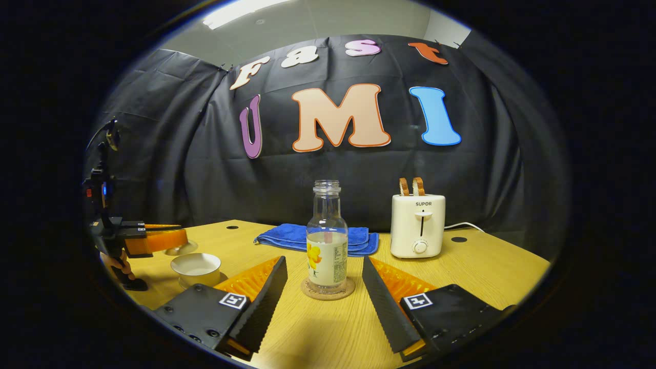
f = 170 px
est. distance pixel (239,187) to pixel (191,159) (cm): 53
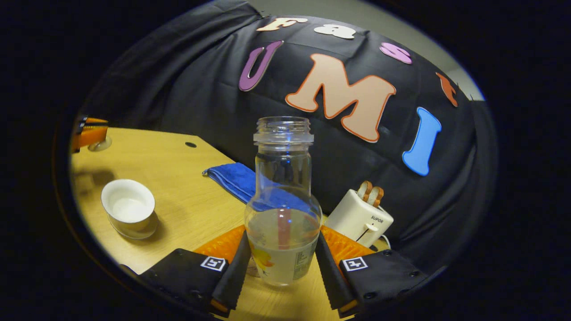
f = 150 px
est. distance pixel (306,58) to pixel (380,174) (cm): 61
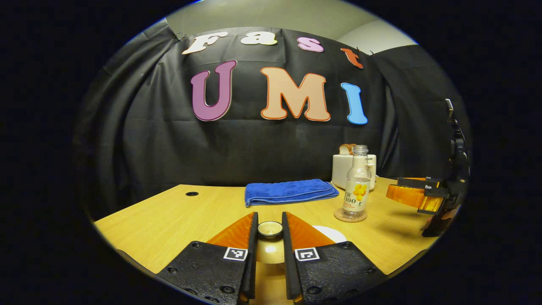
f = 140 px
est. distance pixel (279,168) to pixel (246,137) (cm): 22
